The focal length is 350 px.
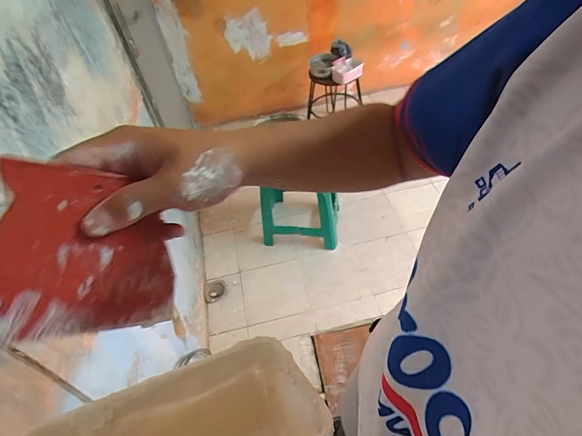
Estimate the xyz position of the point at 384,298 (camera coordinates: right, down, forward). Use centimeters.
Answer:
(43.6, 37.5, 161.0)

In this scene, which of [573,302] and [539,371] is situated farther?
[539,371]

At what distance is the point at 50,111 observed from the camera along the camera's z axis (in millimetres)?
785

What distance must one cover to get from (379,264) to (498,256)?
1.551m

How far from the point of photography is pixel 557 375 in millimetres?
179

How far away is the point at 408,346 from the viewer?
0.289 m

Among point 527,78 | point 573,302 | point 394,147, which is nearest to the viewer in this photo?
point 573,302

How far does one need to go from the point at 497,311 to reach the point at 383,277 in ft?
4.935

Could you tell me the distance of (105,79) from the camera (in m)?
1.207

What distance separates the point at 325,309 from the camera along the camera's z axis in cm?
162.3

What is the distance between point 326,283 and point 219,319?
0.543 meters

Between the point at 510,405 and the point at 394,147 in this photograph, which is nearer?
the point at 510,405

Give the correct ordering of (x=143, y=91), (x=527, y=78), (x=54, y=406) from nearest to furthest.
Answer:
(x=527, y=78), (x=54, y=406), (x=143, y=91)

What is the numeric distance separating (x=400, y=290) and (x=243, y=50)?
1.928 metres

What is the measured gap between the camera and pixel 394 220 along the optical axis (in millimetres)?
1913

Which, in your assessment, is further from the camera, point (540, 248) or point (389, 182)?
point (389, 182)

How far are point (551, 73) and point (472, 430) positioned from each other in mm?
239

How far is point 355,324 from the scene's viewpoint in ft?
5.104

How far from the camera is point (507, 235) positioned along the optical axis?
0.709 ft

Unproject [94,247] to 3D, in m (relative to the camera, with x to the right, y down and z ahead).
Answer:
(-0.130, 0.020, 0.235)

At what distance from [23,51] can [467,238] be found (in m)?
0.914

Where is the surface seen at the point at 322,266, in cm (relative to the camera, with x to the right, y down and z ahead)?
(16.4, 25.0, 177.7)

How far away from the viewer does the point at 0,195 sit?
56.9 cm
